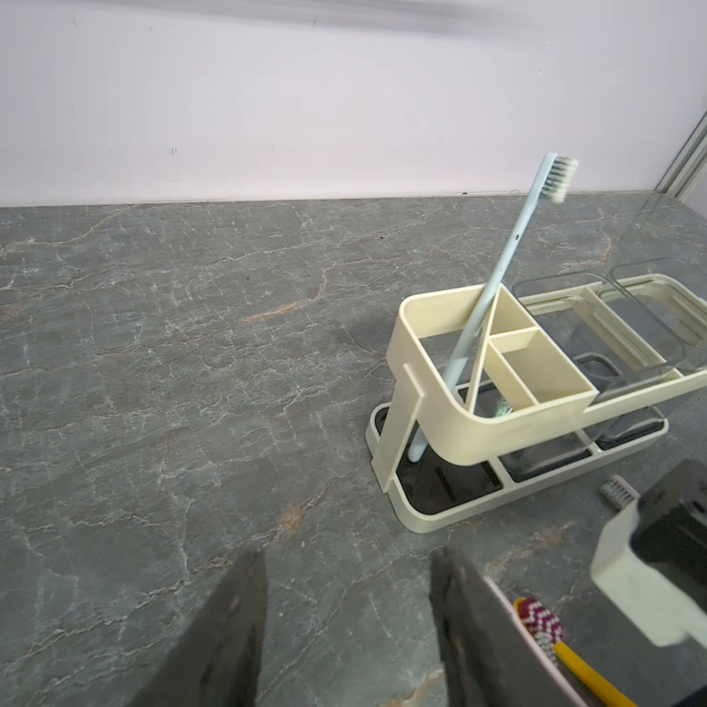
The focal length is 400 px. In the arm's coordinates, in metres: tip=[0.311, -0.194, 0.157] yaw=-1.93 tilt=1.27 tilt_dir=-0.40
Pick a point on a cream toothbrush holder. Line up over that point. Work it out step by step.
Cream toothbrush holder: at (538, 421)
Going straight down, the gripper lands at: (305, 678)
Gap right in the image ~ 0.094 m
Gap up in the image ~ 0.075 m
Image right, in the arm's axes = (cos(yaw), sin(yaw)) = (cos(-1.93), sin(-1.93)) = (-0.352, -0.936)
Image up, in the arm's axes = (-sin(yaw), cos(yaw)) = (0.936, -0.352)
Move = gap right * image right + gap up * image up = 0.094 * (-0.352, -0.936) + 0.075 * (0.936, -0.352) = (0.037, -0.114) m
Goal = tip + move = (0.311, -0.194) + (0.037, -0.114) = (0.348, -0.308) m
Length of the move = sqrt(0.037**2 + (-0.114)**2) = 0.120 m
Already lined up (within 0.02 m)? 0.120 >= 0.02, so no
